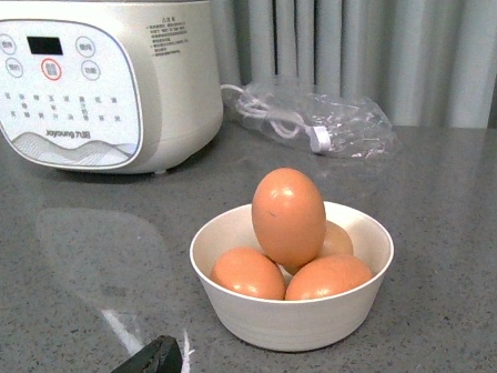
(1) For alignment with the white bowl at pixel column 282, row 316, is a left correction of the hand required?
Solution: Yep.
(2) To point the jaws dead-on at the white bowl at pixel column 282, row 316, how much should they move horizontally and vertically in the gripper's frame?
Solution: Left 2.5cm and down 6.9cm.
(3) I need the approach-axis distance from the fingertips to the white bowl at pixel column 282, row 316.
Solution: Around 9.9cm.
